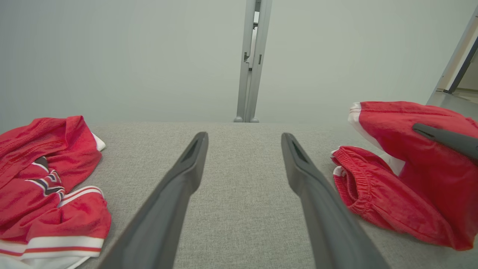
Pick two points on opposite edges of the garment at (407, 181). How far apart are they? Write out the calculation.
Real size: about 16.7 cm
Endpoints: (395, 231), (426, 105)
Size in the image = sqrt((426 - 395)^2 + (231 - 105)^2) = 130 px
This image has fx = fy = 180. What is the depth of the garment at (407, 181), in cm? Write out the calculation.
Distance = focal length * real size / size in the image = 180 * 16.7 / 130 = 23.1 cm
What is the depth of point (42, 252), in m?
0.143
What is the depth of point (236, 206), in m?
0.235
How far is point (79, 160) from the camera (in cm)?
25.0
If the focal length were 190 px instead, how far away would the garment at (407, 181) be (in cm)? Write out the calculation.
Distance = focal length * real size / size in the image = 190 * 16.7 / 130 = 24.4 cm
